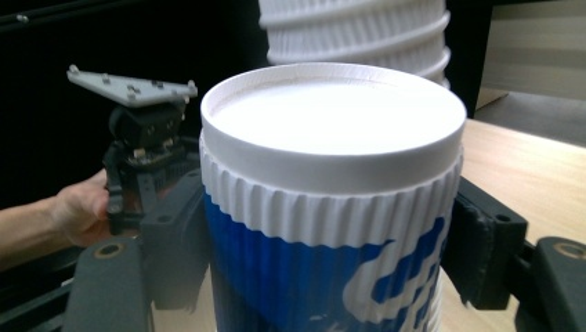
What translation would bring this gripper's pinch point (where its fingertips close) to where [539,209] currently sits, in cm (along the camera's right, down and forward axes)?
(26.1, 3.9, 21.1)

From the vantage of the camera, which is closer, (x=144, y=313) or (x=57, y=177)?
(x=144, y=313)

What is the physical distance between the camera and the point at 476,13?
1.164 m

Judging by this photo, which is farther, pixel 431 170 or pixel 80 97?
pixel 80 97

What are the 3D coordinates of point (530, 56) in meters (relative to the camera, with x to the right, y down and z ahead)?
(1.125, -0.522, 1.404)

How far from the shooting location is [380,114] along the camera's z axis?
0.228 feet

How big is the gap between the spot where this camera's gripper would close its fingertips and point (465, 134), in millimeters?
473

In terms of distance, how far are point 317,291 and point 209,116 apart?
0.043 meters

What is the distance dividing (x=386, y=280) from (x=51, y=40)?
1.301m

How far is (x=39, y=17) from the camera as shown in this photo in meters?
0.948

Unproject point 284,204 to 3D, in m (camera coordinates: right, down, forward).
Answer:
(-0.001, 0.007, 0.055)

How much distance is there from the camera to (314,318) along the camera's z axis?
0.064 m

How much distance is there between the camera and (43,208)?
0.285 m

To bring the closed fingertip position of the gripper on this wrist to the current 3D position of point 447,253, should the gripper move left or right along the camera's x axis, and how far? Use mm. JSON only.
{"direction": "right", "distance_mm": 34}

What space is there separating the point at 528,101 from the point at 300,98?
238.4 centimetres

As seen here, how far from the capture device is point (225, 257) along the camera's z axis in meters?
0.069

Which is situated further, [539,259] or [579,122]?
[579,122]

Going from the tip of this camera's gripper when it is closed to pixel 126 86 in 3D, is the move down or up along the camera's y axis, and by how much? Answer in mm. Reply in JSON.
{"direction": "up", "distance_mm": 68}

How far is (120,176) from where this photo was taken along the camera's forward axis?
22.3 centimetres

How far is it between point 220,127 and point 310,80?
4.2 centimetres

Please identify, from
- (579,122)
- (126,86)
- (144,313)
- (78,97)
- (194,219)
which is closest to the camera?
(144,313)

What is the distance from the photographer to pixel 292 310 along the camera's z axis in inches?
2.52

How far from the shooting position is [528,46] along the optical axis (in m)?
1.395

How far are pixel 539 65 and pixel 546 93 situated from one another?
0.133 meters

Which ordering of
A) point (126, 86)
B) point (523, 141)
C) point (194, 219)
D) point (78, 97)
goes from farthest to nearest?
point (78, 97) → point (523, 141) → point (126, 86) → point (194, 219)

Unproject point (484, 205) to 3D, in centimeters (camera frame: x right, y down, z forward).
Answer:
(4.8, 1.0, 7.4)

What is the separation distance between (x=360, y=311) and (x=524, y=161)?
45.0 cm
